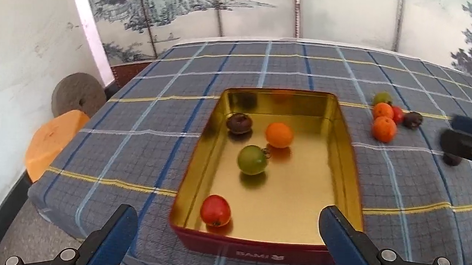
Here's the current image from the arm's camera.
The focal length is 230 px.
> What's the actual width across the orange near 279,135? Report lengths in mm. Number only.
37
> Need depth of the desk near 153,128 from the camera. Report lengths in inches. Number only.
14.8
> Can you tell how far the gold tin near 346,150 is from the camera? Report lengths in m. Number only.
0.243
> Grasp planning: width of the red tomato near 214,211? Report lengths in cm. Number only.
3.1
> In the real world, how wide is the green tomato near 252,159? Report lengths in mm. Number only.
36
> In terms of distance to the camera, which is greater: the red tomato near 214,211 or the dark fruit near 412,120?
dark fruit
